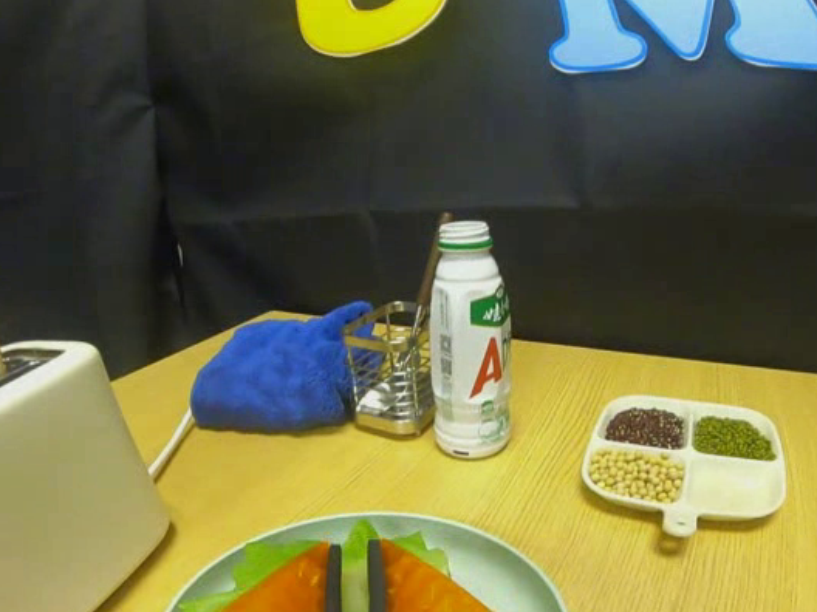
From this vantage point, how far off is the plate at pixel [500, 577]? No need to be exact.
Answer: Its depth is about 24 centimetres.
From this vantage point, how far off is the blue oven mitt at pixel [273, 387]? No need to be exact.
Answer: Its depth is about 47 centimetres.
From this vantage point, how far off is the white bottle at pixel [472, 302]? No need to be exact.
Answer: Its depth is about 36 centimetres.
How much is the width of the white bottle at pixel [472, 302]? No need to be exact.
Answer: Around 6 centimetres, I'd say.
